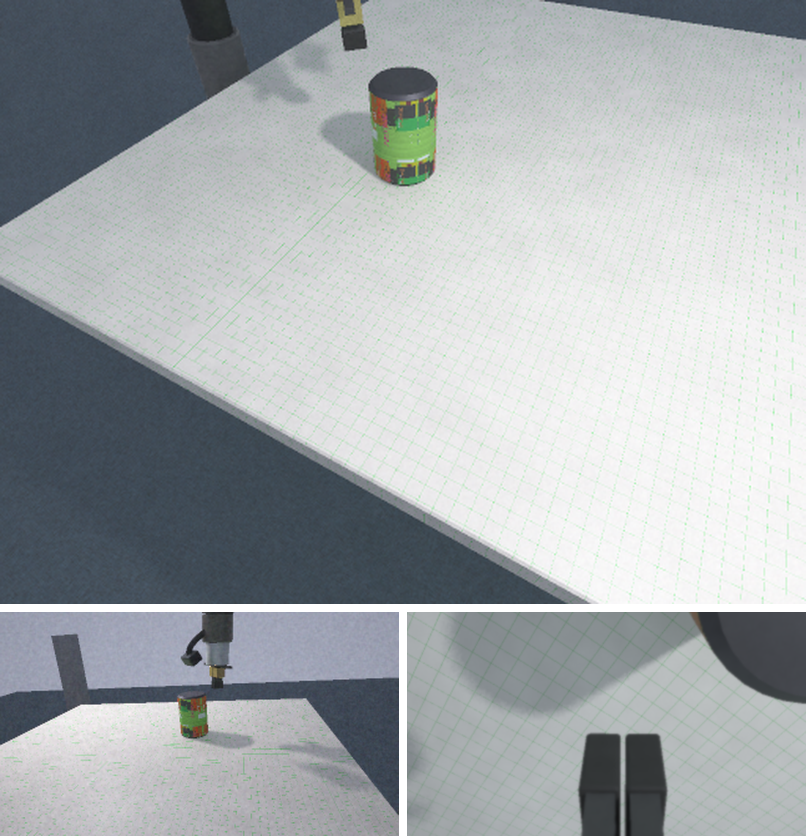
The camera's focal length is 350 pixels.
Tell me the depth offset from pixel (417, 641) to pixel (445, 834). 8.7 cm.
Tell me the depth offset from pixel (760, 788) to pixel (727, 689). -4.1 cm.
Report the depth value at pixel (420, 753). 24.8 cm.
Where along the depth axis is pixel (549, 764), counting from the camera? 24.9 cm.
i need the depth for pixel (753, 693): 21.2 cm.
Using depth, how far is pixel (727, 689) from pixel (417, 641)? 18.4 cm.
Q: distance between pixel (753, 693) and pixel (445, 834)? 25.9 cm.
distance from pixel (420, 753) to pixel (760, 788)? 24.2 cm.
